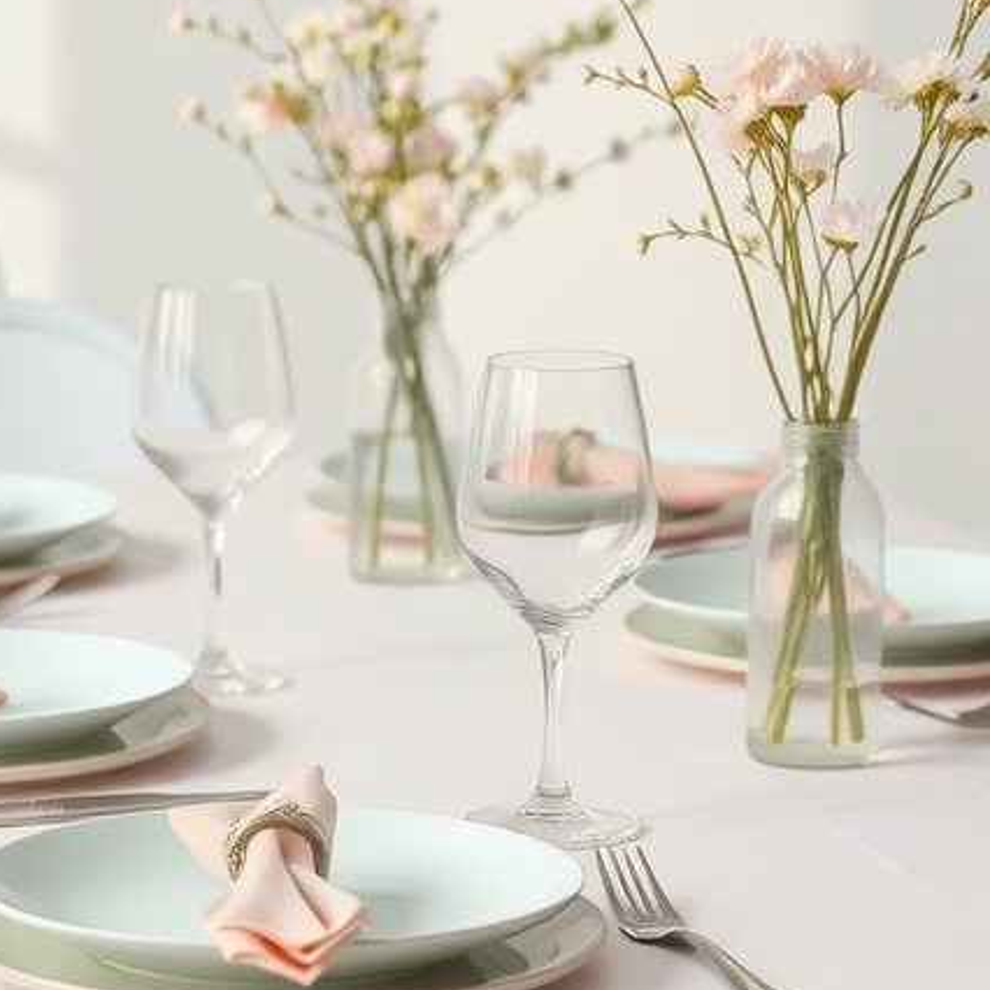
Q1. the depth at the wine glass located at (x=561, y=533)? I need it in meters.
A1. 2.019 m

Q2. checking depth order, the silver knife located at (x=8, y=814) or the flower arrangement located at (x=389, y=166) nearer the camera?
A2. the silver knife

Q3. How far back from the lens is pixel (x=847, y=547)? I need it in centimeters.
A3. 218.3 cm

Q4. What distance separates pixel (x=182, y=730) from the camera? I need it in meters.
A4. 2.228 m

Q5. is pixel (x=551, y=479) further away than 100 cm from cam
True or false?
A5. true

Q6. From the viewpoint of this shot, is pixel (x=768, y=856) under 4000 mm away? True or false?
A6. true

